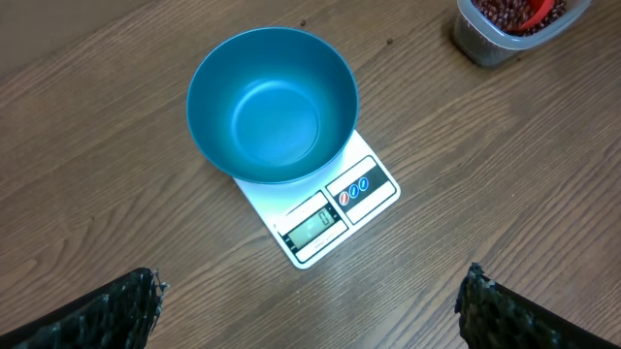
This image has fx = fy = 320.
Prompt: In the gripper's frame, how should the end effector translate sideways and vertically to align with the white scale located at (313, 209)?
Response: Move the gripper 0.1 inches right and 4.8 inches down.

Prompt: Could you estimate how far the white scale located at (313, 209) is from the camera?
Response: I'd say 14.2 inches.

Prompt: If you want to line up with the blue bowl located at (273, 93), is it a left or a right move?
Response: Hmm, left.

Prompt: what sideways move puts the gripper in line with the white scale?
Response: 0.1 inches right, approximately.

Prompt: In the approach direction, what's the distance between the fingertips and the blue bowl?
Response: Something like 12.1 inches.

